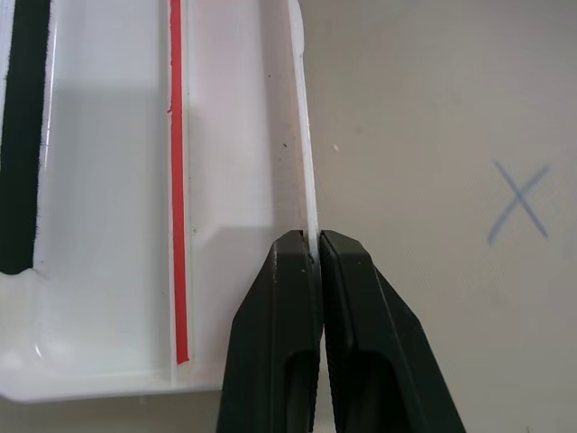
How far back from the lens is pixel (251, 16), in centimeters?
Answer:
Close to 12.9 centimeters.
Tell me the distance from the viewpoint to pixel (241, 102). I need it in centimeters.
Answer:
I'd say 11.9 centimeters.
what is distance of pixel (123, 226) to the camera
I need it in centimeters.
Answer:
About 10.9 centimeters.
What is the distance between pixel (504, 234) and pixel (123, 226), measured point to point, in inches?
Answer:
Estimated: 4.9 inches.
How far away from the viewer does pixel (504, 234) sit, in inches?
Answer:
I'd say 4.7 inches.
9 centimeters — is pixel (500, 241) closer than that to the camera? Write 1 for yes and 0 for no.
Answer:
0
